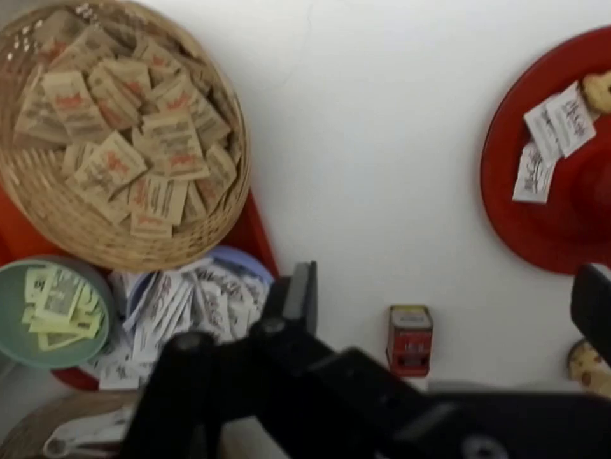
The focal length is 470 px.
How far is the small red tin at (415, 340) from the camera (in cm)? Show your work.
True span ≈ 4.9 cm
Endpoints: (387, 339), (432, 342)
Apparent span = √((432 - 387)² + (342 - 339)²) = 45 px
Depth = focal length × true span / apparent span = 470 × 4.9 / 45 = 51.2 cm
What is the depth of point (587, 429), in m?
0.09
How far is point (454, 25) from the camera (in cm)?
43.5
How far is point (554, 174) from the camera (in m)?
0.49
